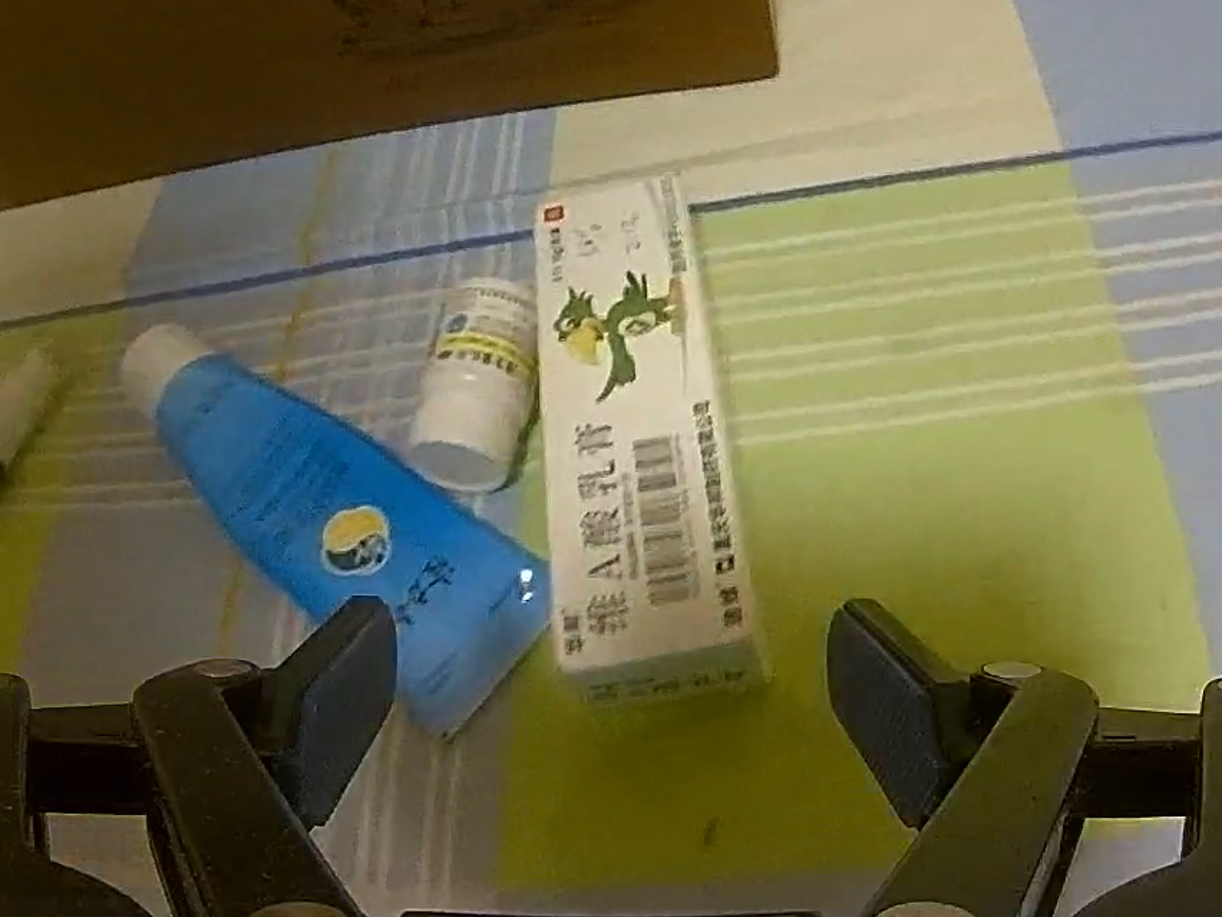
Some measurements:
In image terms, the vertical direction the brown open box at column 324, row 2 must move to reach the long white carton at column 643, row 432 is down.
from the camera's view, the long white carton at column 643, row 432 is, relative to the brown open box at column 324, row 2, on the right.
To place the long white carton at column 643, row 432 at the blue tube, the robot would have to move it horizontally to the left in the image.
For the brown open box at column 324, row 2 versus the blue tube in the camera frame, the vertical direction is up.
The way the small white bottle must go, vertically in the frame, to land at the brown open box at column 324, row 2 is up.
